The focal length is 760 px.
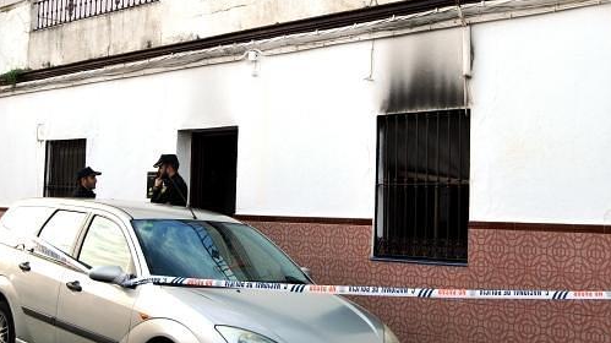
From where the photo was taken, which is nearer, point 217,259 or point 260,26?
point 217,259

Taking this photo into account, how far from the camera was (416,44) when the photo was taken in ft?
25.3

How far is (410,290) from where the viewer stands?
5.82 metres

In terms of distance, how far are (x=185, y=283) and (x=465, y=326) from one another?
308 centimetres

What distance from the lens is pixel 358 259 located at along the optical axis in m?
7.94

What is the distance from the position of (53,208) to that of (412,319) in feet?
11.6

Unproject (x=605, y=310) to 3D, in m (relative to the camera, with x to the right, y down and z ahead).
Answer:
(2.44, 1.13, 6.29)

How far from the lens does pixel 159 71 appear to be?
34.0ft

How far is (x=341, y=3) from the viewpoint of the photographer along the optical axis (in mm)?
8375

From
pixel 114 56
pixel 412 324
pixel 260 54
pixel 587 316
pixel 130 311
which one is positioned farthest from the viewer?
pixel 114 56

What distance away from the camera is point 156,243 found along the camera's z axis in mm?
5535

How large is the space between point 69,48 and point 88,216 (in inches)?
262

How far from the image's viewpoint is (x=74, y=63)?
11797mm

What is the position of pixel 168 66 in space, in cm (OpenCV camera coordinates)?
(-184, -141, 1022)

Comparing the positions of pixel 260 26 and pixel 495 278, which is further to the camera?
pixel 260 26

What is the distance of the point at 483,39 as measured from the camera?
7.20 m

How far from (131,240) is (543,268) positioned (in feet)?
11.6

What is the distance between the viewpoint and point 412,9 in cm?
775

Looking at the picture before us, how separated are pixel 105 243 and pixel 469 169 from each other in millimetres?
3454

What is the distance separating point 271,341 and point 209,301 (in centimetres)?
53

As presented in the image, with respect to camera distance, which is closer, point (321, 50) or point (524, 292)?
point (524, 292)

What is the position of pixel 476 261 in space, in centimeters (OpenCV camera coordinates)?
(158, 83, 709)

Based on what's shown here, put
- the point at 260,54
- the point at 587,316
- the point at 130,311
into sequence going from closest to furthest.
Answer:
the point at 130,311 → the point at 587,316 → the point at 260,54
